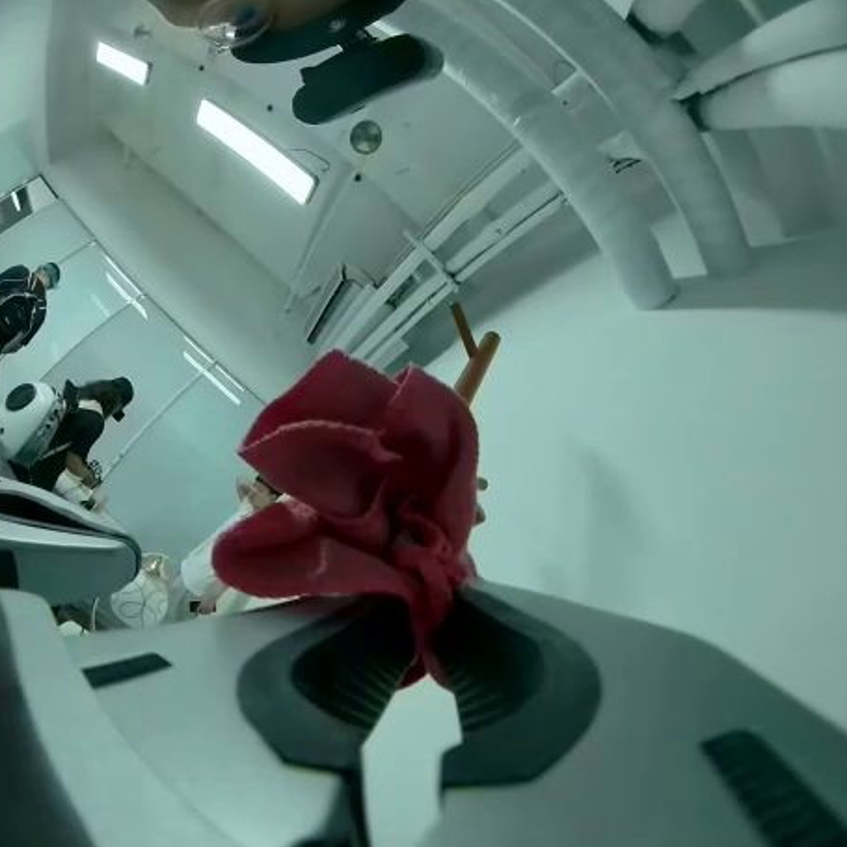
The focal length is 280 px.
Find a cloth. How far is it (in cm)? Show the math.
Position in the image: (371, 479)
Edges: (268, 482), (468, 543)
Size in pixels = sqrt((468 - 268)^2 + (543 - 482)^2) = 209 px
True size ≈ 7.4 cm
Depth = focal length * true size / size in pixels = 280 * 7.4 / 209 = 9.9 cm
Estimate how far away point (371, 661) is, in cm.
7.5
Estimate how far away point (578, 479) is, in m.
0.41
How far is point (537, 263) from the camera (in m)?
1.47
